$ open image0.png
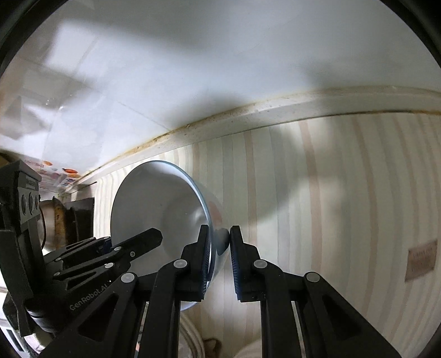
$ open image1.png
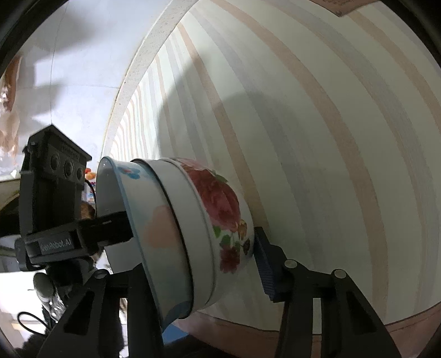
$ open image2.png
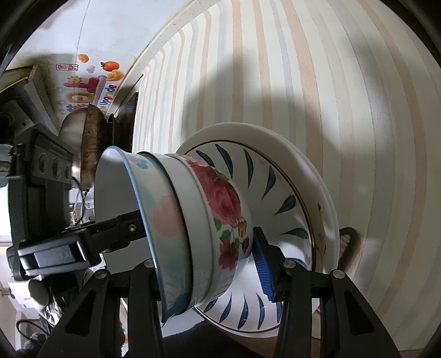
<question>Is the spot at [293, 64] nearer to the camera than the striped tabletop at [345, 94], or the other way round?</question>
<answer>Depth-wise, of the striped tabletop at [345, 94] and the spot at [293, 64], the nearer is the striped tabletop at [345, 94].</answer>
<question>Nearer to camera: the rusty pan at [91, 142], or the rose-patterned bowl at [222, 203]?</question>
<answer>Of the rose-patterned bowl at [222, 203] and the rusty pan at [91, 142], the one nearer the lens is the rose-patterned bowl.</answer>
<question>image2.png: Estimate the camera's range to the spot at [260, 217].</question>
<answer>From the lens, the spot at [260, 217] is about 12.5 cm away.</answer>
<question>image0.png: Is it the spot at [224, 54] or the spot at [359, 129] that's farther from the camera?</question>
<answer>Between the spot at [224, 54] and the spot at [359, 129], the more distant from the lens is the spot at [359, 129].</answer>
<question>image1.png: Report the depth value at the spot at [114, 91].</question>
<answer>The distance between the lens and the spot at [114, 91] is 31.2 cm.</answer>
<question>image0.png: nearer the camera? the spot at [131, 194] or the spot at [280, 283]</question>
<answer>For the spot at [131, 194] versus the spot at [280, 283], closer to the camera is the spot at [280, 283].</answer>
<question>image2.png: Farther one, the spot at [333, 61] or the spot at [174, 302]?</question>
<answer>Of the spot at [333, 61] and the spot at [174, 302], the one with the larger depth is the spot at [333, 61].</answer>
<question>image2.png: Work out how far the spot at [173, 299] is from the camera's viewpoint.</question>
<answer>The distance from the camera to the spot at [173, 299] is 6.7 cm.</answer>
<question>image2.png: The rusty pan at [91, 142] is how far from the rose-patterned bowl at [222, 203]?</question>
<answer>A string stretched from the rose-patterned bowl at [222, 203] to the rusty pan at [91, 142] would measure 46.3 cm.</answer>
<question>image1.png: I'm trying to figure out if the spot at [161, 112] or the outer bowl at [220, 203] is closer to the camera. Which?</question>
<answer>In the depth comparison of the spot at [161, 112] and the outer bowl at [220, 203], the closer one is the outer bowl at [220, 203].</answer>
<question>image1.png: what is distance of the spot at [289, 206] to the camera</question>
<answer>From the lens, the spot at [289, 206] is about 11.0 cm away.</answer>
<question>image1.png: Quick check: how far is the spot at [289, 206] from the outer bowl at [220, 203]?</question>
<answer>The real-world distance between the spot at [289, 206] and the outer bowl at [220, 203] is approximately 5.1 cm.</answer>
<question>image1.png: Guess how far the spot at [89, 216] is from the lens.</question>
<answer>The camera sees the spot at [89, 216] at a depth of 54.2 cm.</answer>
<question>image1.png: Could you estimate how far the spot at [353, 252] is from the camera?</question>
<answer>The estimated depth of the spot at [353, 252] from the camera is 7.7 cm.</answer>
